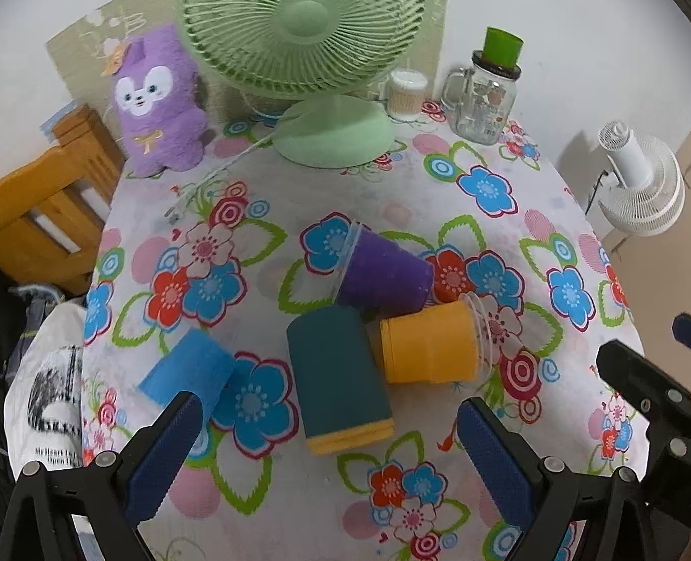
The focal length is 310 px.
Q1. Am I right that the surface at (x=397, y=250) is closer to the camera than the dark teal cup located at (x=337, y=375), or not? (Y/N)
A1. N

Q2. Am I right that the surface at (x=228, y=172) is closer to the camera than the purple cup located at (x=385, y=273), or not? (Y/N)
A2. N

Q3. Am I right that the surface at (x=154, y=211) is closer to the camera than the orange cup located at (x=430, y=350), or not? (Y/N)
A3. N

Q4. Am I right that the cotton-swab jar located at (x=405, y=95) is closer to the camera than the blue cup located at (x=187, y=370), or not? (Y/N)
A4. N

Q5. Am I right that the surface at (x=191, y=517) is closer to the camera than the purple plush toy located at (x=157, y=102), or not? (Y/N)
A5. Y

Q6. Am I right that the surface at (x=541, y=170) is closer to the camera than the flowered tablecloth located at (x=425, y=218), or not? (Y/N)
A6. N

